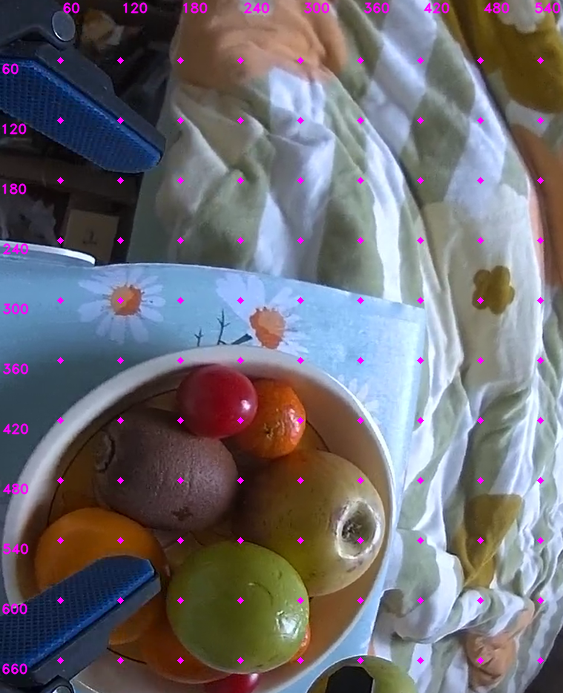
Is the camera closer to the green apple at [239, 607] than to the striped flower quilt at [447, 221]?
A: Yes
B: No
A
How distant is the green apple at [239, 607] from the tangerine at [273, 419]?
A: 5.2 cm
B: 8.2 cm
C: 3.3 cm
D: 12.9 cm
B
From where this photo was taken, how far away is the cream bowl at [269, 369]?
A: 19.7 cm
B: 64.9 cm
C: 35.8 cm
A
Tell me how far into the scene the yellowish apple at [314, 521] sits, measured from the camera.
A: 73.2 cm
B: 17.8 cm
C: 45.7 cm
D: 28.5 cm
B
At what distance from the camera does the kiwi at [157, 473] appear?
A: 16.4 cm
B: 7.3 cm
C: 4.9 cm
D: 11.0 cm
A
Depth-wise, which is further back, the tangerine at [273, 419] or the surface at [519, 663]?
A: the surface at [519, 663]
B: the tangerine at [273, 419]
A
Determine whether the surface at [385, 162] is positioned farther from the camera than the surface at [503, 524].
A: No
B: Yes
A
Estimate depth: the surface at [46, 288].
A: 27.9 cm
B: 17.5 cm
B
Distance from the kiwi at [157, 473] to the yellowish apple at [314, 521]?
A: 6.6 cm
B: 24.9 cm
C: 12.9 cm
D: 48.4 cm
A
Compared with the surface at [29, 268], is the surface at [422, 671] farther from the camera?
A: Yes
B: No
A
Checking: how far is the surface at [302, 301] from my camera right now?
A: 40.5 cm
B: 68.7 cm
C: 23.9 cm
C
